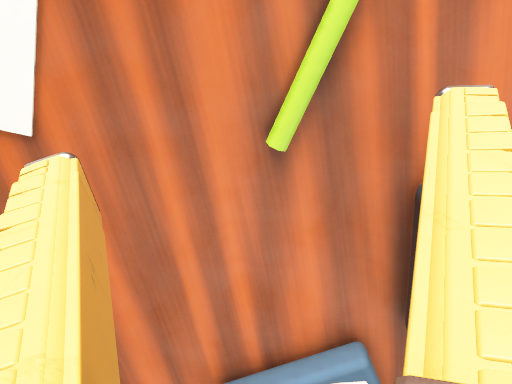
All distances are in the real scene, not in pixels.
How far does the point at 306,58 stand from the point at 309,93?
0.071 ft

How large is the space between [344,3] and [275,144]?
96mm

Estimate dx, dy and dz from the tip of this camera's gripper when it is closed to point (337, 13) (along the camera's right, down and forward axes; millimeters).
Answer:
(48, -92, 107)

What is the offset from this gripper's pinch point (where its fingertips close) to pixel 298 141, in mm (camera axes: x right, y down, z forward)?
(30, -23, 161)

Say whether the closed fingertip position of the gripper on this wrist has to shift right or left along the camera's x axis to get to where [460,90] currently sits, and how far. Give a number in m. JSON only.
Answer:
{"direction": "right", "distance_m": 0.064}

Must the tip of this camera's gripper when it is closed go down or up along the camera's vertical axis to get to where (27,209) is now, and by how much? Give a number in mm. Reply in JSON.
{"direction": "down", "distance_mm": 18}

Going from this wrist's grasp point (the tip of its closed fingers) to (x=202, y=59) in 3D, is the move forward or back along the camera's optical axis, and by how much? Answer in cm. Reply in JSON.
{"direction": "forward", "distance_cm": 13.1}

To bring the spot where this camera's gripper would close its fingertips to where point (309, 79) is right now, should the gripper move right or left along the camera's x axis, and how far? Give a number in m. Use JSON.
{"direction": "right", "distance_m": 0.033}

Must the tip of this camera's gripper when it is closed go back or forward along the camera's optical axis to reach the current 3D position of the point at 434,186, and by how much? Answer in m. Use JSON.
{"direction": "back", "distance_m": 0.063}

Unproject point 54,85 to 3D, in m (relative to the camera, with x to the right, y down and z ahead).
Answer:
(-0.130, -0.069, 0.303)

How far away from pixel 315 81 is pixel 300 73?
11mm

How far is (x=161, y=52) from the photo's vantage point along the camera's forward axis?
0.296m

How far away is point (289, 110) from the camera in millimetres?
302

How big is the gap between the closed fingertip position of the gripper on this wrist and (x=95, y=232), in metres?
0.060

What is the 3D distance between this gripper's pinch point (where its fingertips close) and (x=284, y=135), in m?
0.145

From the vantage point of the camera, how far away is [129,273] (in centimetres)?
37.8

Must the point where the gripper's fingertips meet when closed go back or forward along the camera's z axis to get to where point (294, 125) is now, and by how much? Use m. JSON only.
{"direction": "forward", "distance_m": 0.140}

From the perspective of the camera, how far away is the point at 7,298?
9.3cm

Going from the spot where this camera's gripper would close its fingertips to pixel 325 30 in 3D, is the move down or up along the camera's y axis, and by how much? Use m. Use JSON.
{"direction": "up", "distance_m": 0.084}

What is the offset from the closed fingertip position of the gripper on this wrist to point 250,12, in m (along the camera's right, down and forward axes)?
(-0.003, -0.097, 0.119)
